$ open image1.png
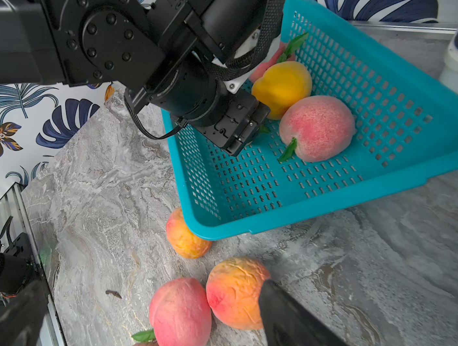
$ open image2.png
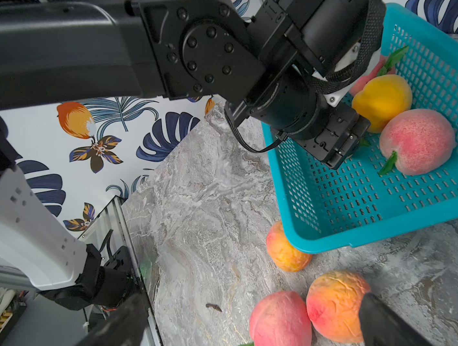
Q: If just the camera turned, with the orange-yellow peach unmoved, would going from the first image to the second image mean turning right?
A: no
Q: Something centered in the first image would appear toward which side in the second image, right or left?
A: right
